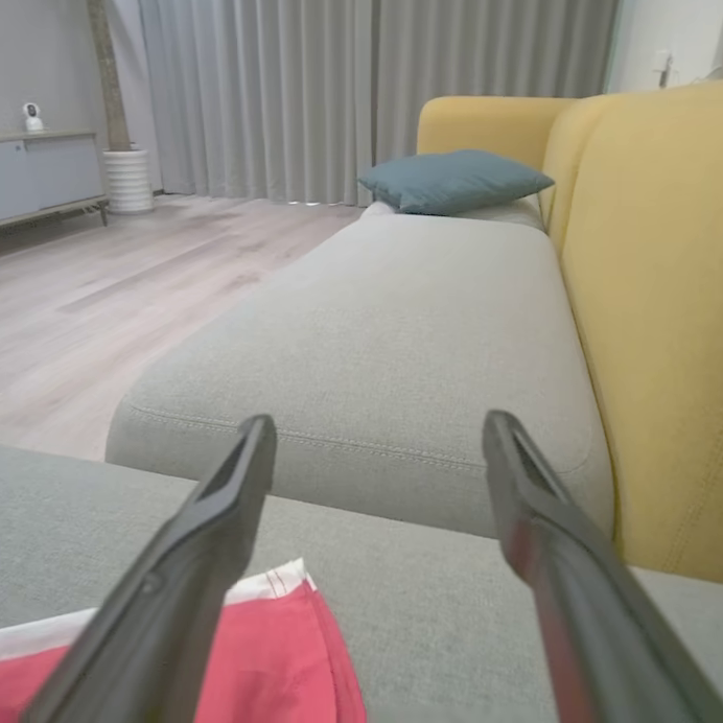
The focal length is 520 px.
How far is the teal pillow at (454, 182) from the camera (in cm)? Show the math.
Actual size: about 53.3 cm
Opposite edges: (370, 190), (545, 175)
Apparent size = sqrt((545 - 370)^2 + (190 - 175)^2) = 176 px
Distance from the camera = focal length * actual size / apparent size = 520 * 53.3 / 176 = 157.5 cm
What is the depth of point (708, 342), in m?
0.385
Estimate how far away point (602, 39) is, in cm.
289.7
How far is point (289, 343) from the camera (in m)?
0.642
